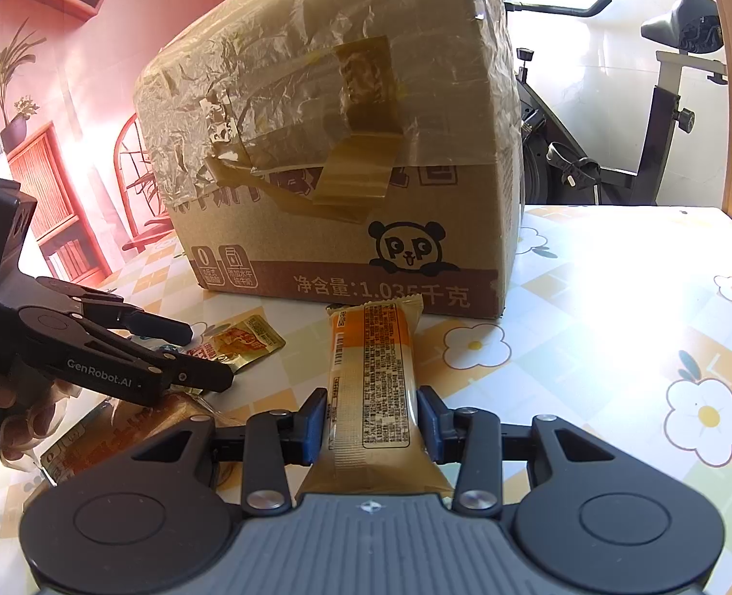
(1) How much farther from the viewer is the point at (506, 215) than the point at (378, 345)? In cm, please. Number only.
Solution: 3.6
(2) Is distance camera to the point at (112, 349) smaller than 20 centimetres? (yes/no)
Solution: Yes
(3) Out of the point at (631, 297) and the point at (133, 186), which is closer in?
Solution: point at (631, 297)
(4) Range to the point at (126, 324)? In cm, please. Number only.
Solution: 22.1
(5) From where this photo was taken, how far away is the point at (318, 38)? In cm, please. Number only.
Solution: 15.3
